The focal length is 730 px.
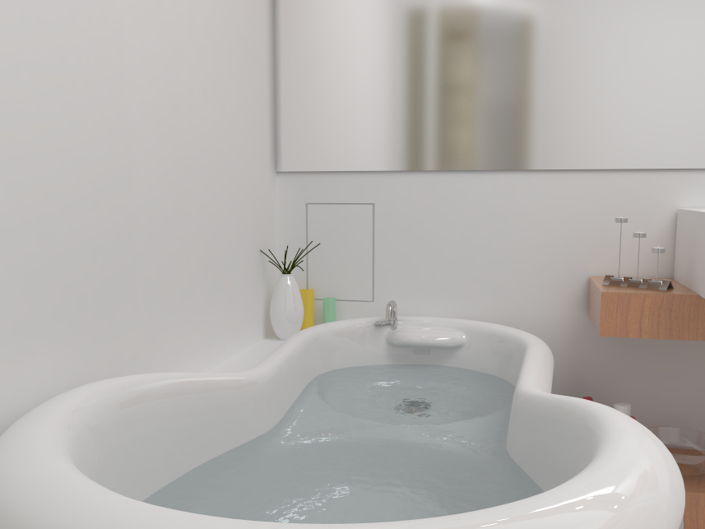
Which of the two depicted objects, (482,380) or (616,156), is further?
(616,156)

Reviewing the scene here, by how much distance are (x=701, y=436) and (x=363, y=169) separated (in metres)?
1.33

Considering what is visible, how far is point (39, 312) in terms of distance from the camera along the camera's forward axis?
1271mm

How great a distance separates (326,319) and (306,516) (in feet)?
4.21

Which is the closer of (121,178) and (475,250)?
(121,178)

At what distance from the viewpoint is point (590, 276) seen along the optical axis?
7.61ft

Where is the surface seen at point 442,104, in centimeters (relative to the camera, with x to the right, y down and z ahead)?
(29, -51, 236)

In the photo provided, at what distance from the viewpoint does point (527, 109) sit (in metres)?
2.30

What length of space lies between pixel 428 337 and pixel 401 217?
1.41ft

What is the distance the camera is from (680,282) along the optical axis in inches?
84.5

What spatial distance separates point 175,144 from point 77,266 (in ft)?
1.63

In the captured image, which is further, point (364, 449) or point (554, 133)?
point (554, 133)

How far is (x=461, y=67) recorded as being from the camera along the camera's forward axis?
7.66 feet

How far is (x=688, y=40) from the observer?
2.19 metres

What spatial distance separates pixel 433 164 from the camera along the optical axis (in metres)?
2.39

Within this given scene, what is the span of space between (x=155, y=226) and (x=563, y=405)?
97 cm

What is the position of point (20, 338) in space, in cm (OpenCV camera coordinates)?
(-56, 13, 122)

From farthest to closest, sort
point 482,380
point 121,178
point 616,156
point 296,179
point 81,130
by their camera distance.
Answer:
point 296,179 → point 616,156 → point 482,380 → point 121,178 → point 81,130

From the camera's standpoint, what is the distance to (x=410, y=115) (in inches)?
93.9

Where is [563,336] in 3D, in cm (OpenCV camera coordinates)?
(68, 23, 236)

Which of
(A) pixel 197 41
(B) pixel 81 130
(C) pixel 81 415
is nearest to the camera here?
(C) pixel 81 415

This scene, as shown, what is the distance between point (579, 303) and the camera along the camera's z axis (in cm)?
234

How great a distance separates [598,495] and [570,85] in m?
1.72
